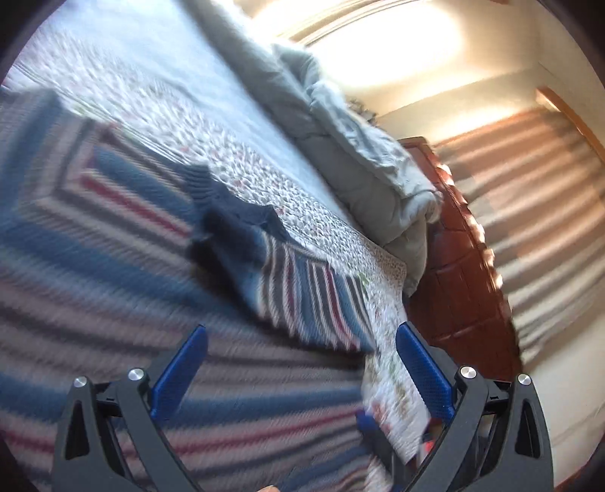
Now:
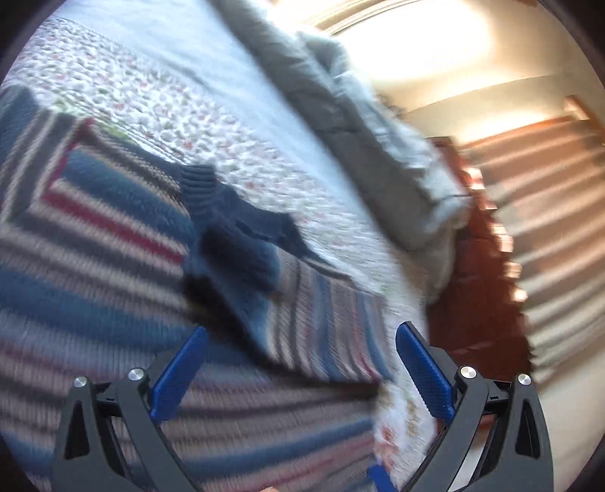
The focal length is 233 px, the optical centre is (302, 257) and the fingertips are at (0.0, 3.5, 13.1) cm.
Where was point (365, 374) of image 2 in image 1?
[348, 344]
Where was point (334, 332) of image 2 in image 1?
[316, 305]
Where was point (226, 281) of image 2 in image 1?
[224, 253]
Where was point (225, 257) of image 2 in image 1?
[222, 235]
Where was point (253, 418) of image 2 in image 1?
[250, 368]
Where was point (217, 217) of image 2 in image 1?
[214, 205]
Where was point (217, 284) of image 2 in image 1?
[217, 254]
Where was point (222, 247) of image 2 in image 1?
[219, 227]
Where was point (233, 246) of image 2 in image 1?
[228, 228]
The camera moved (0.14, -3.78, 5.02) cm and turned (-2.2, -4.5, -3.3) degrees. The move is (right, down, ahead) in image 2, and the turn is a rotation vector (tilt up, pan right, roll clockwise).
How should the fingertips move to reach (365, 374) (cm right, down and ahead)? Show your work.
In image 1: (348, 344)
Lens distortion: too large to triangulate
Depth ~ 29.2 cm
Right of the camera ~ 9.1 cm
Down from the camera ~ 16.7 cm
From the fingertips = (right, down, depth) - fingertips = (9.1, 16.7, 29.2) - (0.0, 3.5, 13.1) = (9.1, 13.2, 16.1) cm
Would the fingertips close on that exact spot? no
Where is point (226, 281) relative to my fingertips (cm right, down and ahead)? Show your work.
In image 1: (224, 253)
Lens distortion: small
With the camera's turn undone = (224, 253) rotated by (2.2, 4.5, 3.3) degrees = (244, 240)
Disparity in y = 240 - 281 = -41 px
Pixels from centre = 240 - 257 = -17 px
Depth = (focal length * move down - pixels from centre * move ahead) / disparity = (233 * (-3.78) - (-17) * 5.02) / (-41) = (-880.74 - (-85.34)) / (-41) = -795.4 / (-41) = 19.4 cm
Right of the camera ~ -6.6 cm
Down from the camera ~ 2.1 cm
From the fingertips = (right, down, depth) - fingertips = (-6.6, 2.1, 19.4) - (0.0, 3.5, 13.1) = (-6.6, -1.4, 6.3) cm
Would the fingertips close on that exact spot? no
